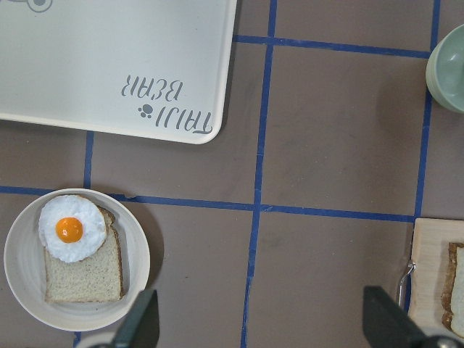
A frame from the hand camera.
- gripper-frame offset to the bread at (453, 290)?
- Right: 11.8 in, down: 5.4 in and forward: 11.9 in.
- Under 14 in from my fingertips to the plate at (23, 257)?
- No.
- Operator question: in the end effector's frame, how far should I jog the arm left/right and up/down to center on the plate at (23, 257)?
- Left: 12.1 in and down: 3.4 in.
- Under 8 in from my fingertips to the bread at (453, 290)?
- No.
